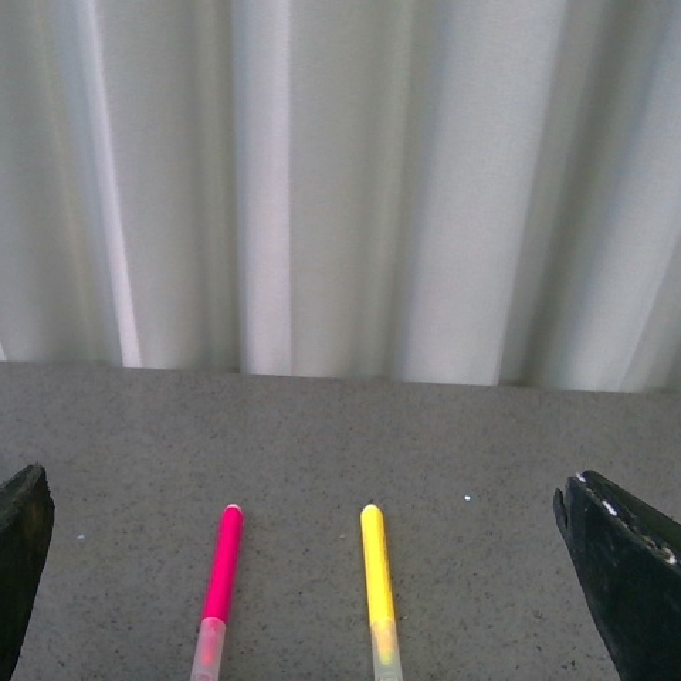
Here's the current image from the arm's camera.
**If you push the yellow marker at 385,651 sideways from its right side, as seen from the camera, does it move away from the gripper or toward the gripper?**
Toward the gripper

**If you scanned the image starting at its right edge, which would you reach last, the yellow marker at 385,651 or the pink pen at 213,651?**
The pink pen

